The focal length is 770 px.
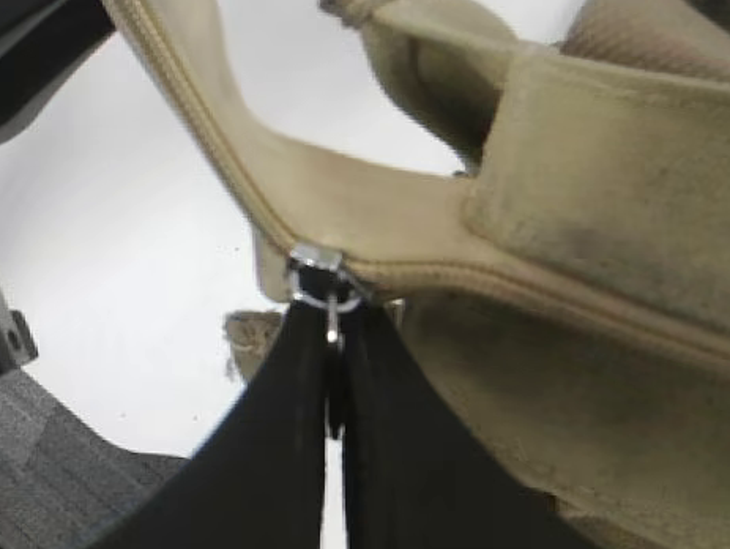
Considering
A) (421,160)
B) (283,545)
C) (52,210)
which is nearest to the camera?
(283,545)

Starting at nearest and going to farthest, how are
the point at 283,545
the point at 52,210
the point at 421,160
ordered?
1. the point at 283,545
2. the point at 421,160
3. the point at 52,210

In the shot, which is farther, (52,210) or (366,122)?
(52,210)

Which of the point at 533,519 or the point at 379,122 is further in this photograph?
the point at 379,122

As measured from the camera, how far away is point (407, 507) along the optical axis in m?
0.072

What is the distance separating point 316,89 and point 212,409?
0.161m

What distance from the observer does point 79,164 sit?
0.388 metres

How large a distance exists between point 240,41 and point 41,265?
0.529ft

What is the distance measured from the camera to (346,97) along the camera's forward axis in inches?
13.28

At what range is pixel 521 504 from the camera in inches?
2.85

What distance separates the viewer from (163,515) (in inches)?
2.79

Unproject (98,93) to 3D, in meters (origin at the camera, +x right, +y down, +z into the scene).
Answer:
(-0.133, -0.090, 0.378)

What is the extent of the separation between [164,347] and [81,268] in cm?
6.2

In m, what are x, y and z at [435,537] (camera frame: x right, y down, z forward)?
(0.006, 0.022, 0.067)

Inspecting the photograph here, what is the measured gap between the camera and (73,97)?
1.260 feet

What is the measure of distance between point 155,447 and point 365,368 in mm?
321

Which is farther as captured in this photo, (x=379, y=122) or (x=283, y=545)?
(x=379, y=122)

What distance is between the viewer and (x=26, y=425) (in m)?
1.316

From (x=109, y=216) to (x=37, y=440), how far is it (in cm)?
105.9

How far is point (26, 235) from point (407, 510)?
15.06 inches

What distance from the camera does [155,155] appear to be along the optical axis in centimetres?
37.1

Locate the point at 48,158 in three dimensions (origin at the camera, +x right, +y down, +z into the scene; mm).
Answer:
(-164, -60, 394)

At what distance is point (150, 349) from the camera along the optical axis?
38.6 centimetres
